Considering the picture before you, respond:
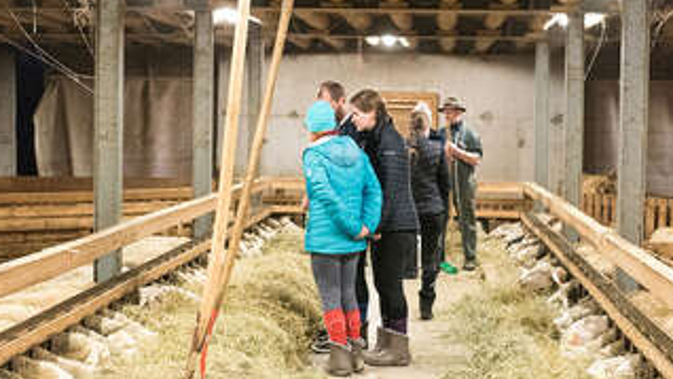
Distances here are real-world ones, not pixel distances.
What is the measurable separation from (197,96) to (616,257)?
20.4 ft

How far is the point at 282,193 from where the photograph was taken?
1928 centimetres

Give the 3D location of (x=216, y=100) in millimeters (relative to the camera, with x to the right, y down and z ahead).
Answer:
(-2122, -1574, 22657)

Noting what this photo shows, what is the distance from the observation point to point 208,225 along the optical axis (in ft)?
44.5

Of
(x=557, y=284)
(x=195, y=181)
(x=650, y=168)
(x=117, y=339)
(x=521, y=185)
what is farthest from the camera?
(x=650, y=168)

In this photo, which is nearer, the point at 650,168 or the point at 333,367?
the point at 333,367

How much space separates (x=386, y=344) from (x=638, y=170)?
2.56 metres

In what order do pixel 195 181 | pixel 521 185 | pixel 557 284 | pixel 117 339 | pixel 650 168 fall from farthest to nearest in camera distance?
pixel 650 168 > pixel 521 185 > pixel 195 181 > pixel 557 284 > pixel 117 339

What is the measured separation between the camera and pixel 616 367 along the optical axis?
7807 millimetres

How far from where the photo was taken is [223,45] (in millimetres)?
22181

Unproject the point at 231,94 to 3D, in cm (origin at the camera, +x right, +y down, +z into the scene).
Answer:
(-41, -37, 494)

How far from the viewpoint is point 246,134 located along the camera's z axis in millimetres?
21344

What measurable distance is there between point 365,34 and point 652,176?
7328mm

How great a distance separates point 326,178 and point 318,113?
44cm

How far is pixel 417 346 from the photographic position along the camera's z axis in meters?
9.65

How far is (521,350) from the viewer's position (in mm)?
8659

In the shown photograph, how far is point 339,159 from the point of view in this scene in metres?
8.01

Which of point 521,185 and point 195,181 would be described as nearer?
point 195,181

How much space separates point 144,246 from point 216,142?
32.3 ft

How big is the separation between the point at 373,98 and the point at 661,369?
2.75 m

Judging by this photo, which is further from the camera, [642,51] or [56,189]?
[56,189]

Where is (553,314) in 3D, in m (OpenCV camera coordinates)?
(1.78, 1.03, 10.47)

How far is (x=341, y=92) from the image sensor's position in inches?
322
